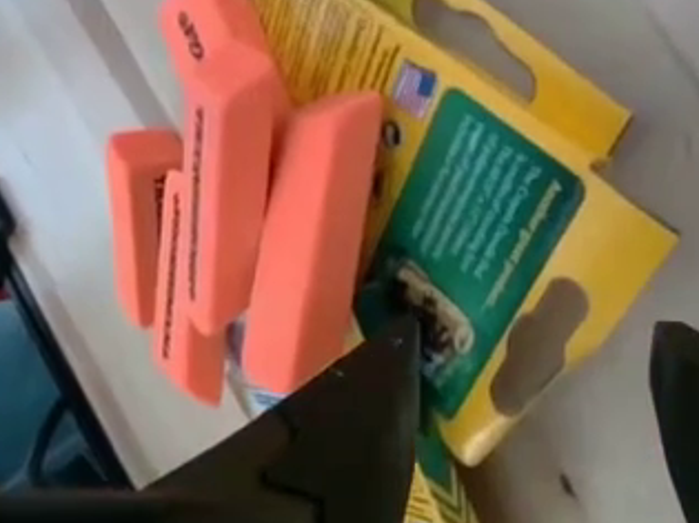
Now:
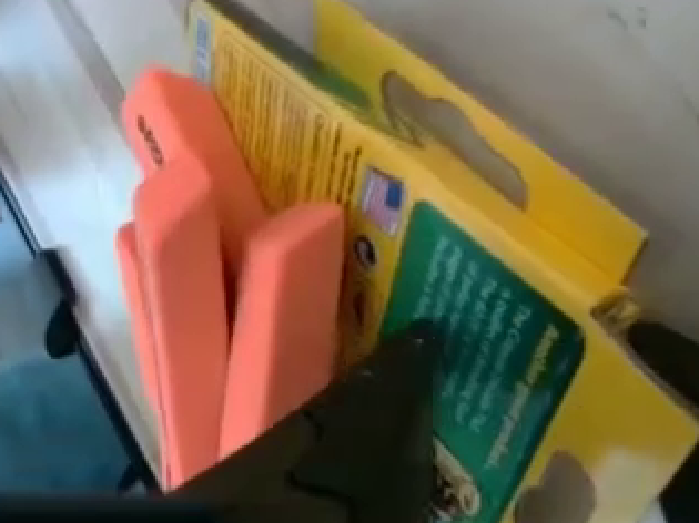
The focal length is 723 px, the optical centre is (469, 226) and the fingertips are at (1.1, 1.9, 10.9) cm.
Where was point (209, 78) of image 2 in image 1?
out of view
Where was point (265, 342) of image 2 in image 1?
[315, 195]
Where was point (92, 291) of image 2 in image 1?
[32, 223]
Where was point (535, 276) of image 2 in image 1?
[546, 141]
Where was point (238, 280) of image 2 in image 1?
[282, 151]
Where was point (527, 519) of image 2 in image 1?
[518, 343]
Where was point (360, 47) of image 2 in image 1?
out of view
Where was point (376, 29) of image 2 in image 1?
out of view
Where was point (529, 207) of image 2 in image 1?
[536, 97]
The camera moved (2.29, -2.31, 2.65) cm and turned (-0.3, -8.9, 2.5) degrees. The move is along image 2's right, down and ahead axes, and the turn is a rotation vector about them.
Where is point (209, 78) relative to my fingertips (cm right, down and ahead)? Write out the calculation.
In image 1: out of view, so can't triangulate
Depth ≈ 13.3 cm
Right of the camera = (x - centre x) × depth / focal length = (209 - 469) × 13.3 / 723 = -4.8 cm
Down from the camera = (y - centre y) × depth / focal length = (78 - 226) × 13.3 / 723 = -2.7 cm
From the fingertips = (right, down, depth) - fingertips = (-4.8, -2.7, 13.3) - (1.1, 1.9, 10.9) = (-5.9, -4.6, 2.4) cm
Between the fingers? no
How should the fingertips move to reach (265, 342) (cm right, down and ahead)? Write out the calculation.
In image 1: (315, 195)
Lens distortion: small
Corrected for the turn = (315, 195) rotated by (0.3, 8.9, -2.5) degrees = (428, 196)
Disparity in x = 428 - 265 = 163 px
Pixels from centre = 428 - 469 = -41 px
Depth = (focal length × move right - pixels from centre × move ahead) / disparity = (723 × 2.29 - (-41) × 2.65) / 163 = (1655.67 - (-108.65)) / 163 = 1764.32 / 163 = 10.8 cm
Right of the camera = (x - centre x) × depth / focal length = (265 - 469) × 10.8 / 723 = -3.0 cm
Down from the camera = (y - centre y) × depth / focal length = (342 - 226) × 10.8 / 723 = 1.7 cm
From the fingertips = (right, down, depth) - fingertips = (-3.0, 1.7, 10.8) - (1.1, 1.9, 10.9) = (-4.1, -0.2, -0.1) cm
Between the fingers? maybe
